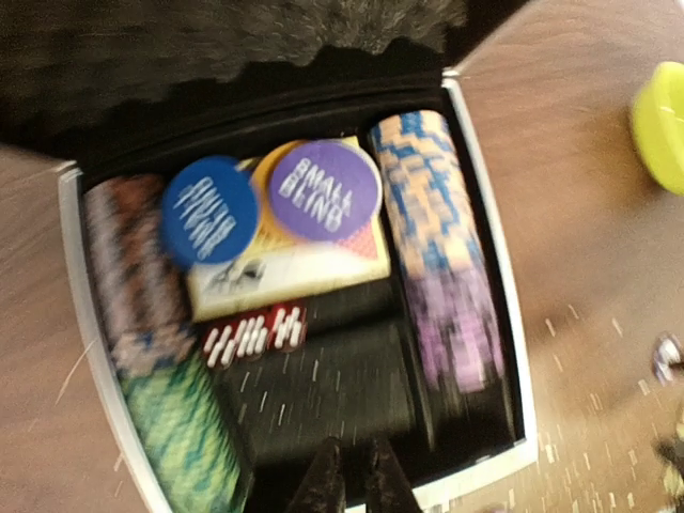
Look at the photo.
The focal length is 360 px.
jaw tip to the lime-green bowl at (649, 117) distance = 29.2 cm
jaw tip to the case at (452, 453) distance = 10.0 cm
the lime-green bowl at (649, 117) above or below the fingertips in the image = above
